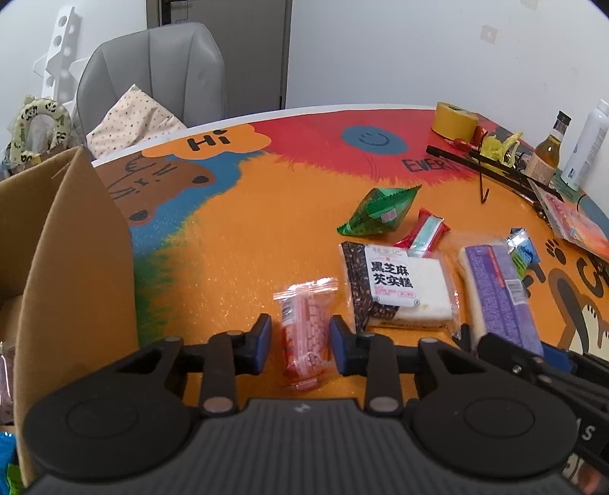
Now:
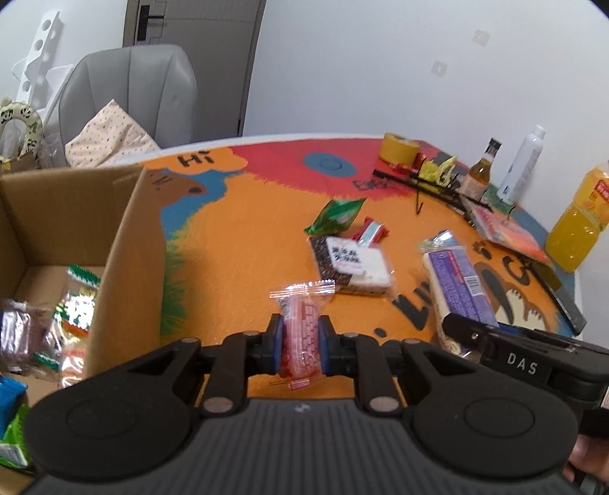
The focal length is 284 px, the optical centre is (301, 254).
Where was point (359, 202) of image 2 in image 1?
[411, 192]
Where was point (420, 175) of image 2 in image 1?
[481, 153]
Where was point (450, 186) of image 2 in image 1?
[515, 167]
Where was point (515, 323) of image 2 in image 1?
[588, 351]
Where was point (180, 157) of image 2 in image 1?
[190, 139]
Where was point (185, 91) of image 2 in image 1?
[211, 68]
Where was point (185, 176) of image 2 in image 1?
[193, 161]
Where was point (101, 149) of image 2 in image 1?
[125, 136]
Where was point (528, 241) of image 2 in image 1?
[599, 238]
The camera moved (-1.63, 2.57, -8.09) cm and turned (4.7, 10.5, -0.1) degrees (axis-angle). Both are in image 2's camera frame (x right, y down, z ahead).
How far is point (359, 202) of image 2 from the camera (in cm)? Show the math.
Match in image 1: (411, 192)
Lens distortion: too large to triangulate
Depth ≈ 30.0 cm
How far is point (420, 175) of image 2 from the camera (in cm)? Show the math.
Match in image 1: (481, 153)
Lens distortion: too large to triangulate
Depth ≈ 49.8 cm
